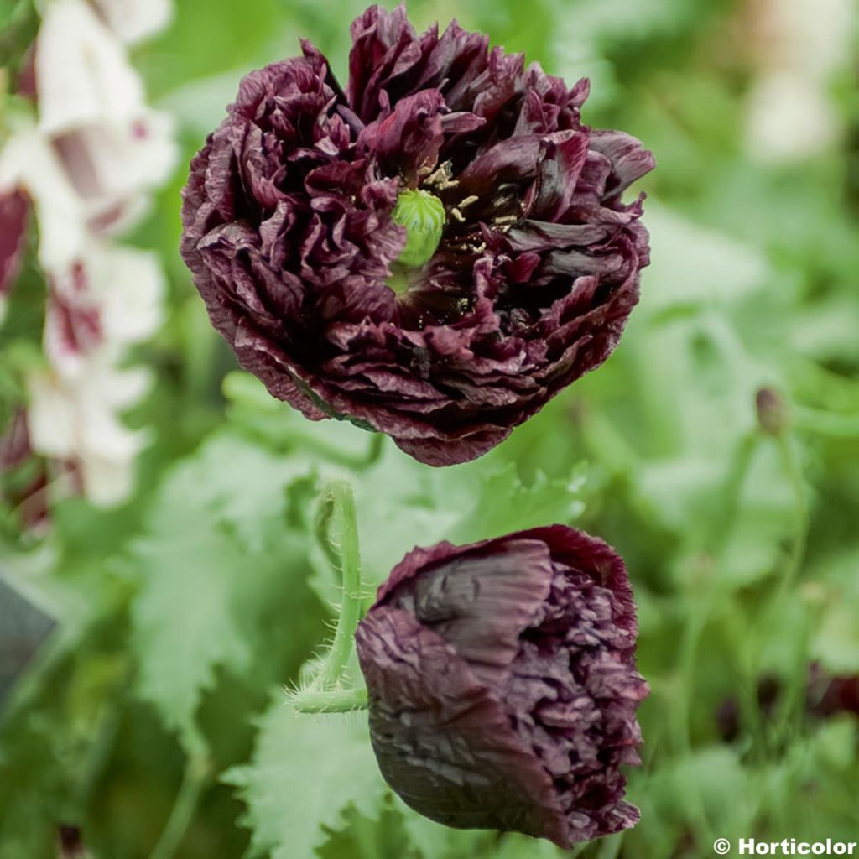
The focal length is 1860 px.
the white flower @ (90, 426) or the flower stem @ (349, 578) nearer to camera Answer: flower stem
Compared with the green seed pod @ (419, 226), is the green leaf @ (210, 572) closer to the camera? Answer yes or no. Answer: no
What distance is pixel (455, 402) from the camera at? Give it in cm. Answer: 36.2
